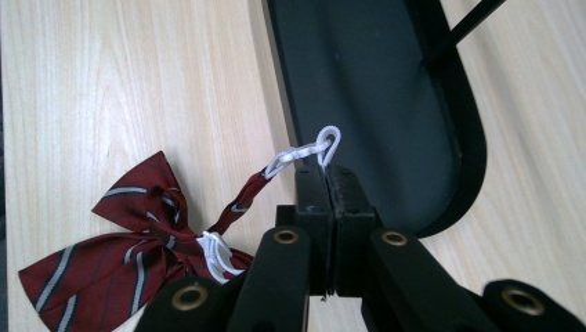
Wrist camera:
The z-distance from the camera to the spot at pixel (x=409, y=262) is 6.2 centimeters.
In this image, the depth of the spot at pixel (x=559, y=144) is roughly 29.5 centimeters.
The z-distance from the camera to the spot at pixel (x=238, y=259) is 20.7 centimeters.
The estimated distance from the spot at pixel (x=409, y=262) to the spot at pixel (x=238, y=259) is 16.4 centimeters.
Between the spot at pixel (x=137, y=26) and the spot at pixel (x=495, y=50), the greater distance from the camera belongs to the spot at pixel (x=495, y=50).
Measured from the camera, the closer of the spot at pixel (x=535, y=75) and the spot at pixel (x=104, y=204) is the spot at pixel (x=104, y=204).
